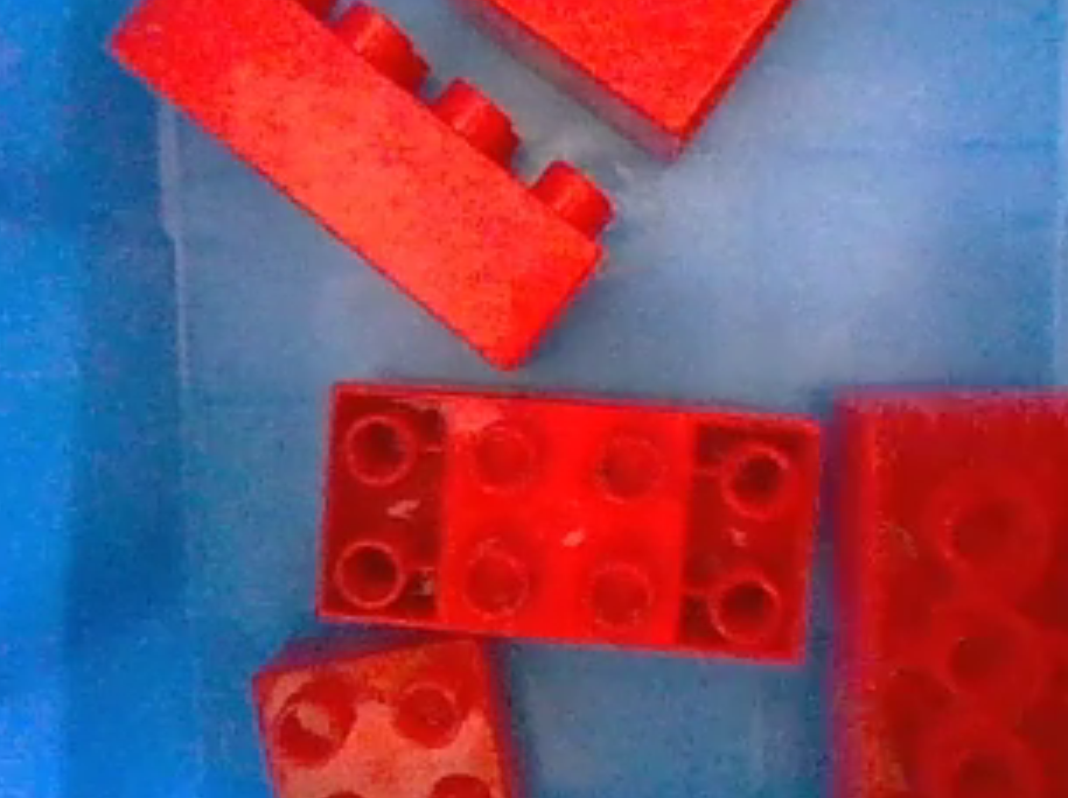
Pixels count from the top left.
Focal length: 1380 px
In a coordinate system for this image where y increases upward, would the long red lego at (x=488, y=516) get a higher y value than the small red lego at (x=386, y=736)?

yes

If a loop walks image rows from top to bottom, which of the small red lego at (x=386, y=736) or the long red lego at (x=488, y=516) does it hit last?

the small red lego

